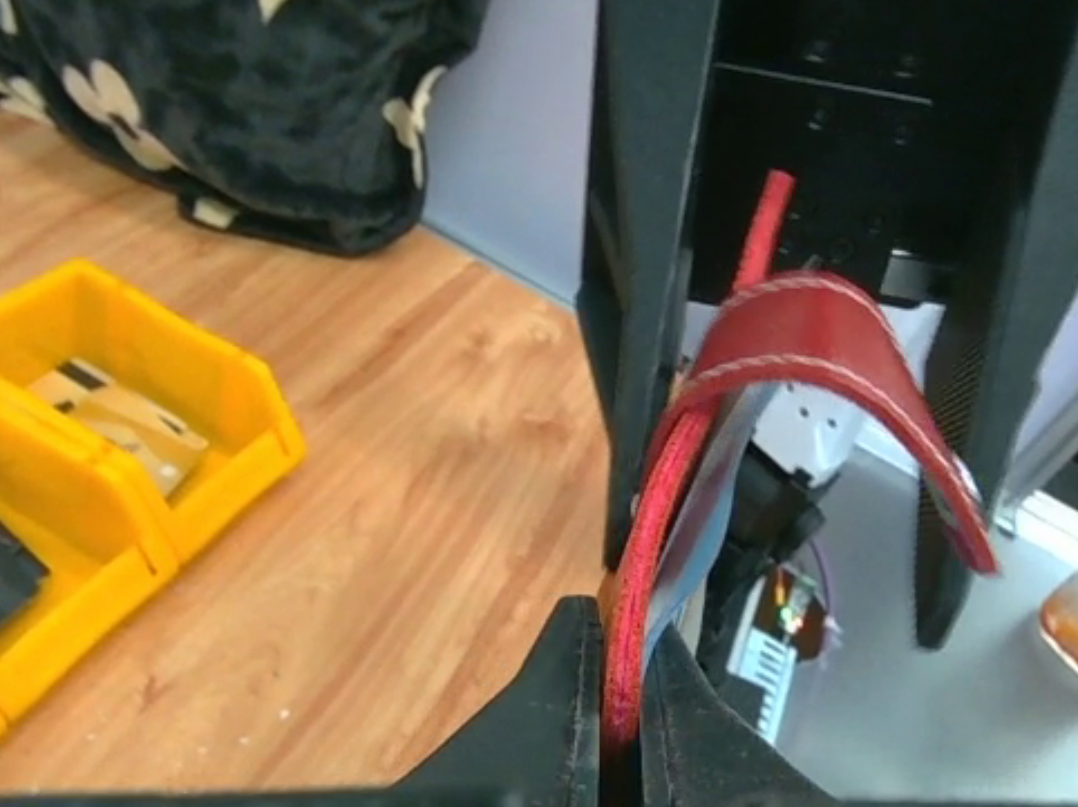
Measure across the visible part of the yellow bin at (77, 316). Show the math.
True span ≈ 18.8 cm
Edge pixels: (11, 293), (263, 493)
Span in the image = sqrt((263 - 11)^2 + (493 - 293)^2) = 322 px
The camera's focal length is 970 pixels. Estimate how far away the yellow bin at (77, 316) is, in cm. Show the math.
Depth = focal length * true span / span in the image = 970 * 18.8 / 322 = 56.6 cm
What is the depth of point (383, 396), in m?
0.734
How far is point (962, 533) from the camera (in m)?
0.129
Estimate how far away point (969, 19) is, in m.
0.155
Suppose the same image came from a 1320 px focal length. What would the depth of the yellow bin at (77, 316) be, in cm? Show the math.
Depth = focal length * true span / span in the image = 1320 * 18.8 / 322 = 77.1 cm
